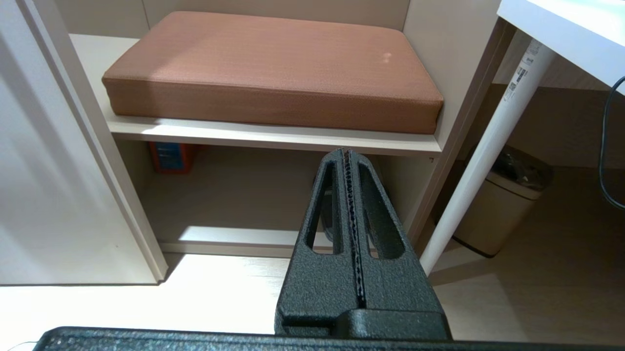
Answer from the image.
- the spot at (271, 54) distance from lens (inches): 28.1
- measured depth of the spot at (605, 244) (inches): 41.2
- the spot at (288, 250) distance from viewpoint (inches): 35.1
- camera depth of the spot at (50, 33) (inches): 16.7
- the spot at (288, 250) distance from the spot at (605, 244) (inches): 42.2
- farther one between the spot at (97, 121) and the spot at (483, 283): spot at (483, 283)
